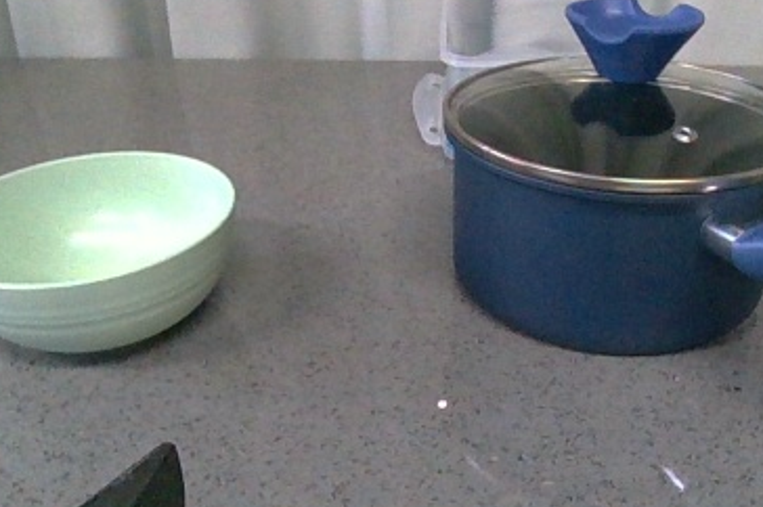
Tell me whether the green bowl at 76,254 is left or right of the end effector. -> Left.
How far is the green bowl at 76,254 from where the picture was taken? -> 433 mm.
